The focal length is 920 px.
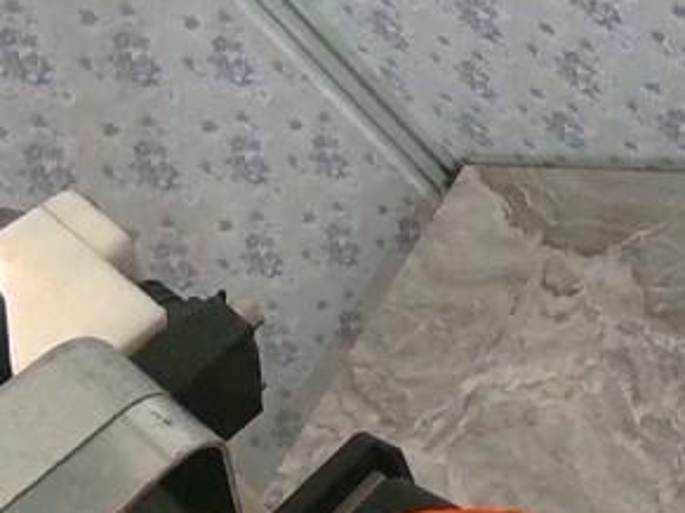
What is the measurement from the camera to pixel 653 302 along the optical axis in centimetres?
63.3

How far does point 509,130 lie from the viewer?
0.819 metres

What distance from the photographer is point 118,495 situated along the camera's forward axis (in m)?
0.099

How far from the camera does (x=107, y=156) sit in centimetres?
77.8

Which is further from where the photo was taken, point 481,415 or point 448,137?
point 448,137

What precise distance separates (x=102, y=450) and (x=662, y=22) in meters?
0.563

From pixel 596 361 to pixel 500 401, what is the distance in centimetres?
8.2

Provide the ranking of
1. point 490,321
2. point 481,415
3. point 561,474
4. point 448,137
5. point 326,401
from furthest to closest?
point 448,137 → point 326,401 → point 490,321 → point 481,415 → point 561,474

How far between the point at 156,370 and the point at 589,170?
692 mm

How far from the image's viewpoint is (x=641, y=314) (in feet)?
2.076

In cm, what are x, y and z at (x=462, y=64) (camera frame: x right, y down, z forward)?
(10.2, -15.9, 77.3)

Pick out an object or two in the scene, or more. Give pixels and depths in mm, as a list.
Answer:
- metal bracket [12,504]: 98 mm

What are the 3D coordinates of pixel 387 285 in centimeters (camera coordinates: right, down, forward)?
(4.8, 3.1, 94.4)

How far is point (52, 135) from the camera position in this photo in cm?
75.3

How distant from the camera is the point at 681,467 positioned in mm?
539

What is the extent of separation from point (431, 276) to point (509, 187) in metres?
0.108

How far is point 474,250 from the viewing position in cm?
81.1

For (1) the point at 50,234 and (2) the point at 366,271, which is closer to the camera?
(1) the point at 50,234
